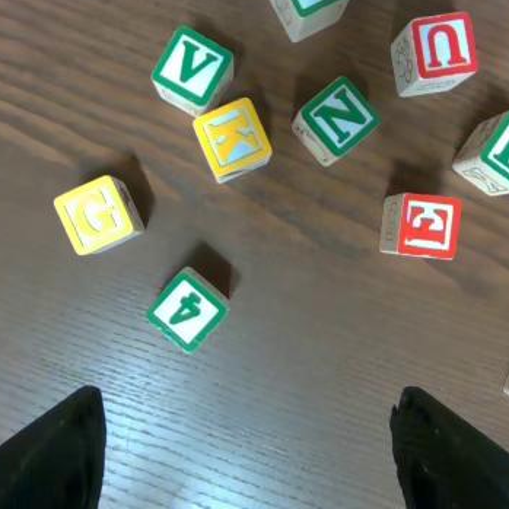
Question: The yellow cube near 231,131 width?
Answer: 0.030 m

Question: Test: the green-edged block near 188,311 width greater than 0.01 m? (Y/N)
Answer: Y

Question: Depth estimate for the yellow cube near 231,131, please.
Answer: 0.226 m

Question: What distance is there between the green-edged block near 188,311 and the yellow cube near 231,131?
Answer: 0.088 m

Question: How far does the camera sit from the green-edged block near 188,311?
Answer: 0.228 m

